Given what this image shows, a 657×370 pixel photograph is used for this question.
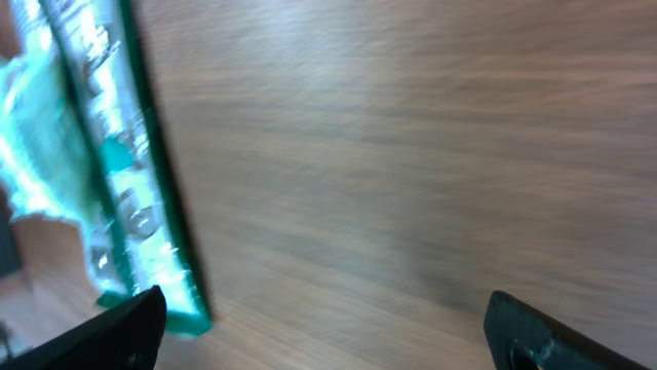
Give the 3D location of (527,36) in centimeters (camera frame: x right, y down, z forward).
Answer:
(6.0, -4.4, 9.8)

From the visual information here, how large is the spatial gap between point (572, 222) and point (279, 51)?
0.126 meters

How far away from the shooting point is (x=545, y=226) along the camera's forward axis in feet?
0.357

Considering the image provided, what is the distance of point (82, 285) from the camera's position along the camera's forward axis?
13.42 inches

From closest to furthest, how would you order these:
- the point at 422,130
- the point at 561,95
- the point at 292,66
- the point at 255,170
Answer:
1. the point at 561,95
2. the point at 422,130
3. the point at 292,66
4. the point at 255,170

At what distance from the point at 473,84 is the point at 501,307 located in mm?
68

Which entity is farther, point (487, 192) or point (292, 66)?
point (292, 66)

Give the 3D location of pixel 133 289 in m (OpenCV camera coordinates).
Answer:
(-0.147, 0.081, 0.254)

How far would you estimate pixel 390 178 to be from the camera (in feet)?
0.435

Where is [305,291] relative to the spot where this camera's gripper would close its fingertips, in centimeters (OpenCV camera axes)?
(-1.0, 2.1, 8.0)

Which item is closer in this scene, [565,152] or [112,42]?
[565,152]

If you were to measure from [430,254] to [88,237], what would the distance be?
0.269 meters

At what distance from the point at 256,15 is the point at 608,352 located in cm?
15.6

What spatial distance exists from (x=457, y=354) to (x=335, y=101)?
117mm

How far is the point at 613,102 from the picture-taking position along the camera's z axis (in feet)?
0.301

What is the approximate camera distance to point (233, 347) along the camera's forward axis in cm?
22.7

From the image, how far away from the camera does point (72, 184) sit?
0.237 metres

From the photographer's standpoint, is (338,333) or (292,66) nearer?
(292,66)

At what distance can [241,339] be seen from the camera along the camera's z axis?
0.719 ft

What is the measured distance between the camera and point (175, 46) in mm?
174

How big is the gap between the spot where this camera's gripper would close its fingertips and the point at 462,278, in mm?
63

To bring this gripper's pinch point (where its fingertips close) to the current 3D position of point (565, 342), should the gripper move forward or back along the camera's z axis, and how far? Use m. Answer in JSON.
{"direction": "back", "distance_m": 0.030}

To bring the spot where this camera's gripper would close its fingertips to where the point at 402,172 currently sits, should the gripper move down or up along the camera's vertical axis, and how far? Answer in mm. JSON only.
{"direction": "up", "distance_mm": 39}

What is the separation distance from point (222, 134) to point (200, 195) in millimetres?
45

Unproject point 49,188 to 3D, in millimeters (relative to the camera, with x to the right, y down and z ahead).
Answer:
(-189, 3, 226)

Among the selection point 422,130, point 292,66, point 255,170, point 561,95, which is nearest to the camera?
point 561,95

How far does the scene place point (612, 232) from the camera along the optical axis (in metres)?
0.100
